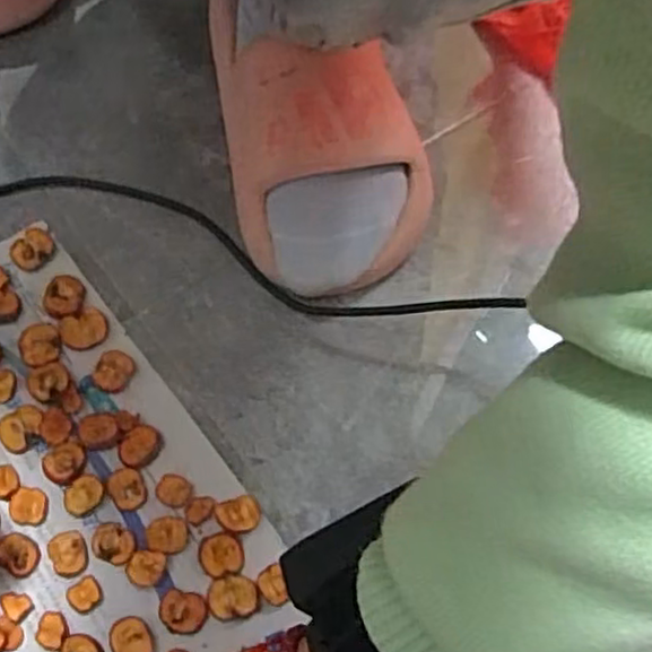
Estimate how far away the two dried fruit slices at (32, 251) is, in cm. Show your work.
Edge pixels: (12, 262), (52, 235)
Physical span ~ 2.9 cm
Span in the image = sqrt((52 - 12)**2 + (262 - 235)**2) = 48 px
Focal length ~ 780 px
Depth = focal length * physical span / span in the image = 780 * 2.9 / 48 = 47.1 cm
